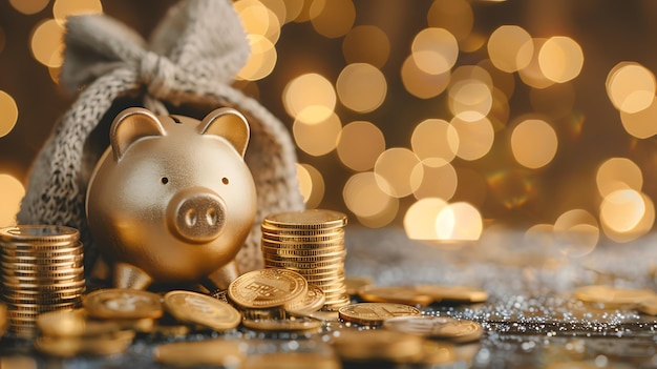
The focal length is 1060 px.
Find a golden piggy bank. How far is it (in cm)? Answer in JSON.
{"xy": [172, 198], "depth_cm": 31.2}
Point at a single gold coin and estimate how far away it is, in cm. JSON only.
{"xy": [437, 327], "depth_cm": 30.3}
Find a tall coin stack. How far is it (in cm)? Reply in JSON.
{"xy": [309, 249], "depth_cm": 33.5}
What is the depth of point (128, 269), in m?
0.323
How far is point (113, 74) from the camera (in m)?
0.344
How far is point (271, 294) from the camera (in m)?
0.317
